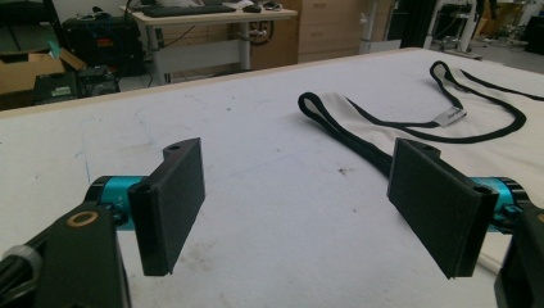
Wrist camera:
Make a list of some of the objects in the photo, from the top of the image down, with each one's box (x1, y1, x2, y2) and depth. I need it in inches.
- wooden drawer cabinet: [299, 0, 393, 63]; 95.4 in
- white desk: [132, 9, 298, 85]; 65.6 in
- white desk: [0, 50, 544, 308]; 7.1 in
- cardboard box: [0, 50, 86, 110]; 52.1 in

